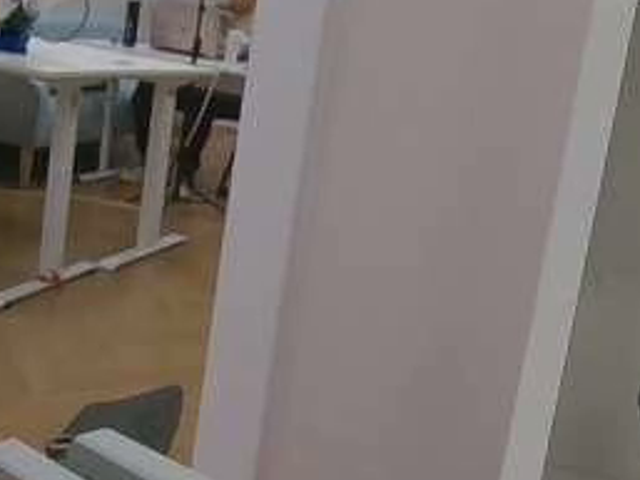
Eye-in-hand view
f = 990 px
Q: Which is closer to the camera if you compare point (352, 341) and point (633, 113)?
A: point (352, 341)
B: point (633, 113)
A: B
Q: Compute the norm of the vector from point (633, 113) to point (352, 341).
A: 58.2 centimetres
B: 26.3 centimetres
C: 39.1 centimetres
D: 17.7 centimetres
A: B
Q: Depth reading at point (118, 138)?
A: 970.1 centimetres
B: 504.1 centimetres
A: B
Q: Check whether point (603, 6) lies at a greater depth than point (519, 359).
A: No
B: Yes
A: A
